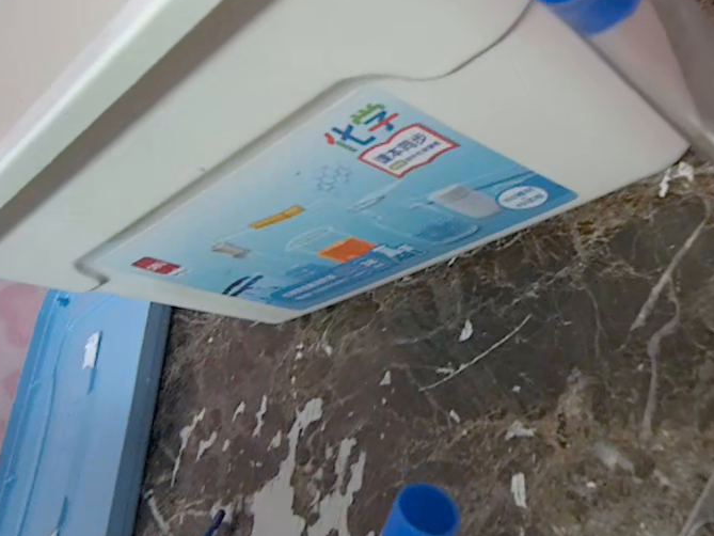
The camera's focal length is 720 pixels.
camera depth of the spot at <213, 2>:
0.15 metres
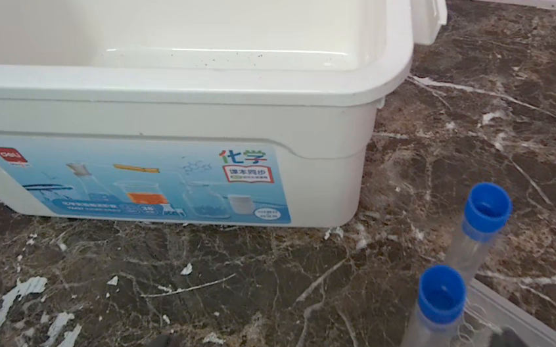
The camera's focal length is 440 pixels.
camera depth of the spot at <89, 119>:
0.24 metres
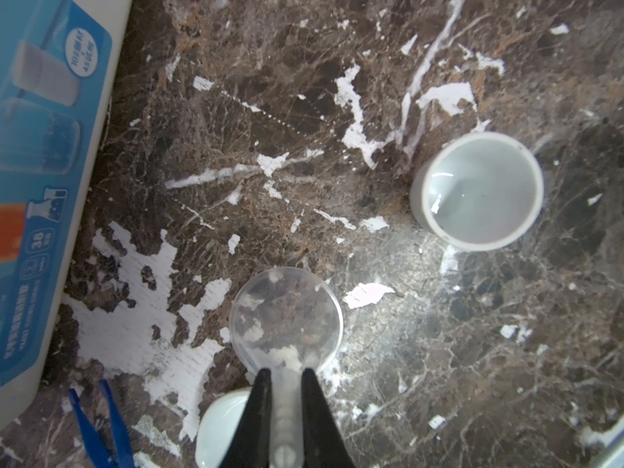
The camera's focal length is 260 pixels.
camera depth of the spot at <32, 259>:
0.12 metres
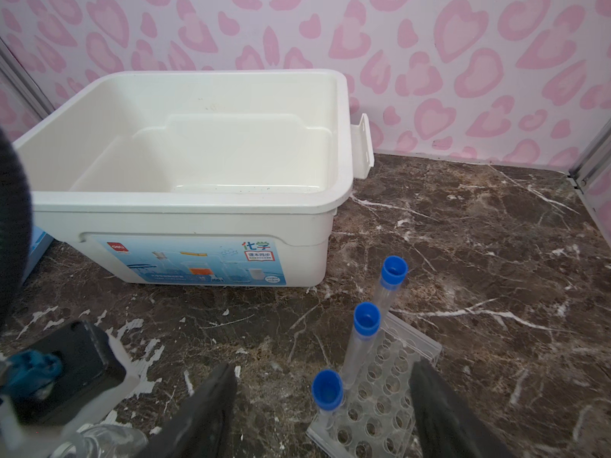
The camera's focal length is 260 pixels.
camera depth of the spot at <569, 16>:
0.34 metres
